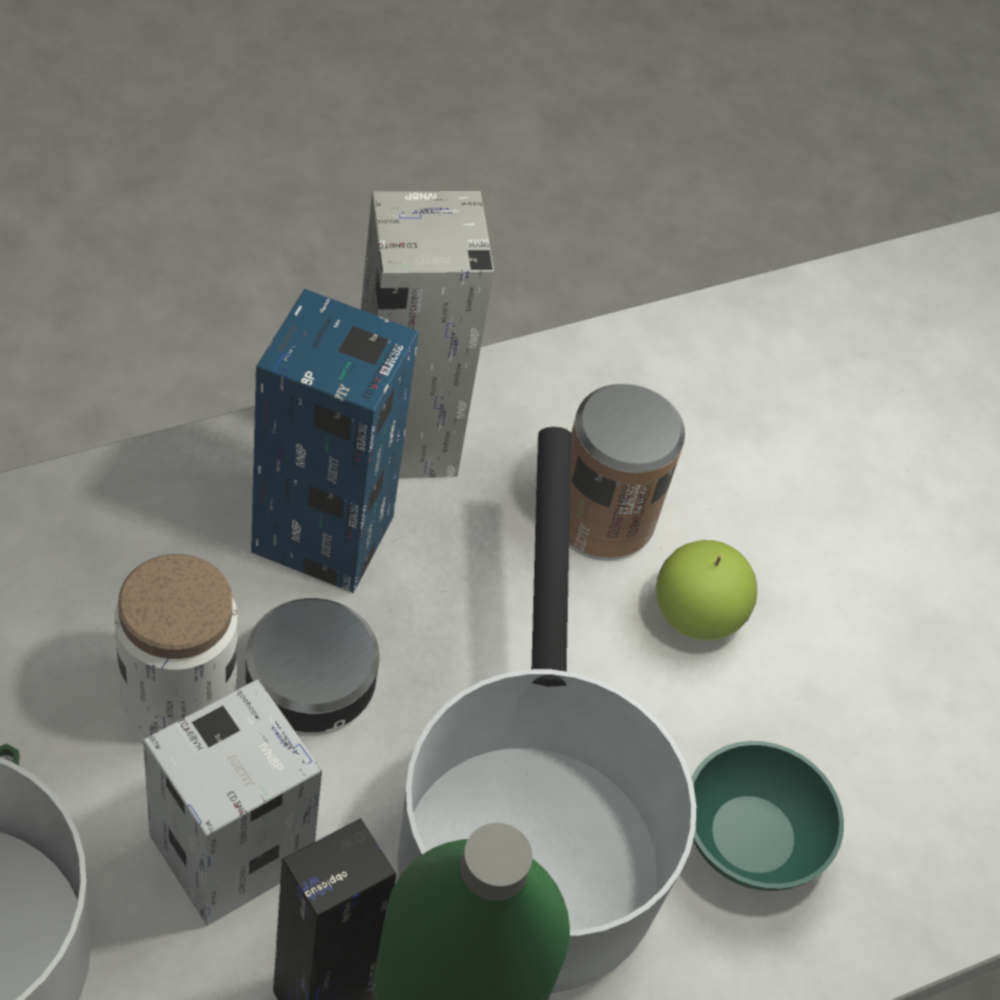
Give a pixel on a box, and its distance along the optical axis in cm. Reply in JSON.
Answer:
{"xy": [329, 438], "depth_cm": 112.2}

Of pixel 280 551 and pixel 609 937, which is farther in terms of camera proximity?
pixel 280 551

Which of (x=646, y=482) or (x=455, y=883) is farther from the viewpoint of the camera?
(x=646, y=482)

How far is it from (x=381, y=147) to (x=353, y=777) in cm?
139.8

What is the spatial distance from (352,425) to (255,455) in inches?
3.60

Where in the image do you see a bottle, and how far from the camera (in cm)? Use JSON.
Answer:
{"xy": [473, 924], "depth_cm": 82.7}

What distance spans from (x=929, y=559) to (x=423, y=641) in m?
0.374

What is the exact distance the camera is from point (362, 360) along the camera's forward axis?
1.106 meters

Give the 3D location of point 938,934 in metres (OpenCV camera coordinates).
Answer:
(0.274, 0.271, 1.155)

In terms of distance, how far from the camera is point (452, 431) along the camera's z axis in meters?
1.269

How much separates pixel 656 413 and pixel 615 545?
0.334 feet

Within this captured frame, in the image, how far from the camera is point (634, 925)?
105.2 cm

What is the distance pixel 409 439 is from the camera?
4.167ft

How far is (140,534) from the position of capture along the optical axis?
1.253 m

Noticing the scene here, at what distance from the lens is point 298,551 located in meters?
1.232

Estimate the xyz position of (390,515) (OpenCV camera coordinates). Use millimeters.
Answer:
(-75, 11, 1272)

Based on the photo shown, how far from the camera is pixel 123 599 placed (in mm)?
1089

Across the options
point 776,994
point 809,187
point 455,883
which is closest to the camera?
point 455,883

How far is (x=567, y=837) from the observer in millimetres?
1158
